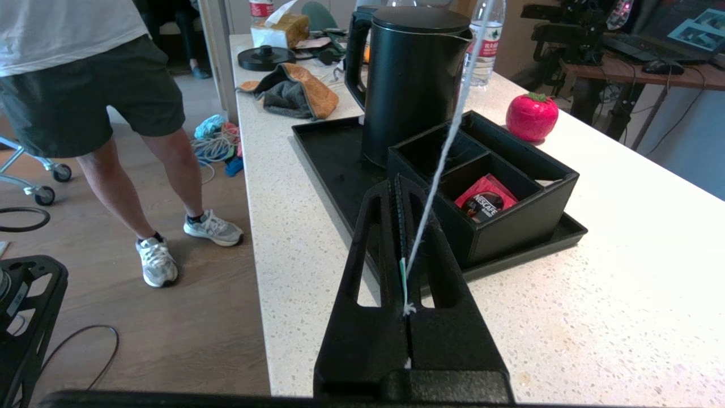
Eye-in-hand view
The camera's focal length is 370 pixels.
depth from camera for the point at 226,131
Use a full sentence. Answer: From the lens, the point at 226,131 is about 7 feet away.
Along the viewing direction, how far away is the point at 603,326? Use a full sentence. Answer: The estimated depth of the point at 603,326 from the camera is 1 foot.
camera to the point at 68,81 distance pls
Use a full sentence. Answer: The photo places the point at 68,81 at a depth of 3 feet.
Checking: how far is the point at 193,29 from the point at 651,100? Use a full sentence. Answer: In the real scene, the point at 193,29 and the point at 651,100 are separated by 10 feet, point to point.
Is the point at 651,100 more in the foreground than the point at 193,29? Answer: yes
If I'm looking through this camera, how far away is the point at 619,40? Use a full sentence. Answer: The distance between the camera and the point at 619,40 comes out to 4 feet.
